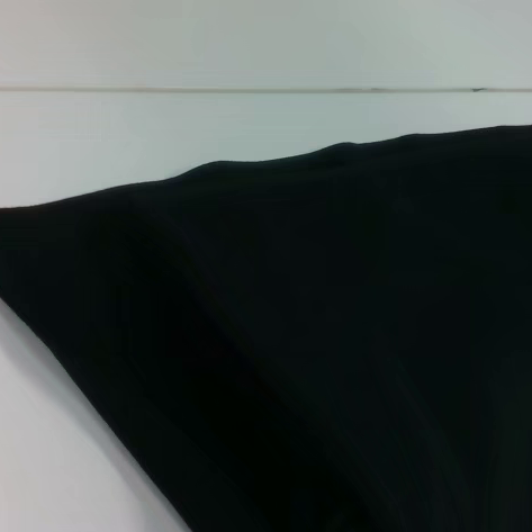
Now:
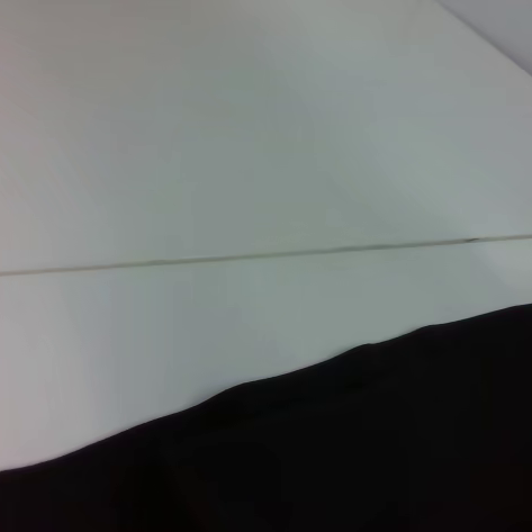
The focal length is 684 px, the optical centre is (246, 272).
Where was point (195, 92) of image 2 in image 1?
out of view
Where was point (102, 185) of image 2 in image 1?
[87, 15]
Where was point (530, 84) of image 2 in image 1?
out of view
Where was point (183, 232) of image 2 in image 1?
[175, 64]
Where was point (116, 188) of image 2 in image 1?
[102, 19]
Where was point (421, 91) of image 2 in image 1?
out of view
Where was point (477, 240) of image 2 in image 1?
[485, 90]
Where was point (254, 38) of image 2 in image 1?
out of view
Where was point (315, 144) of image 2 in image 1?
out of view
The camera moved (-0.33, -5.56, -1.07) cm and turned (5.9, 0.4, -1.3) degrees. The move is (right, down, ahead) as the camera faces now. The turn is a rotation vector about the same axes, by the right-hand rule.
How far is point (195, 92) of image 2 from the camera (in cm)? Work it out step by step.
Same point in image 1: out of view, so can't triangulate
Depth by eye ≈ 56.8 cm
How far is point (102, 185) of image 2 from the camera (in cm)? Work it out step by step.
Same point in image 1: (87, 15)
Lens distortion: small
Without the rotation = (87, 15) rotated by (-5.9, -0.4, 1.3) degrees = (92, 89)
Disparity in y = 89 - 185 = -96 px
Pixels from centre = 89 - 272 = -183 px
Depth = (focal length * move down - pixels from centre * move ahead) / disparity = (684 * (-5.56) - (-183) * (-1.07)) / (-96) = (-3803.04 - 195.81) / (-96) = -3998.85 / (-96) = 41.7 cm
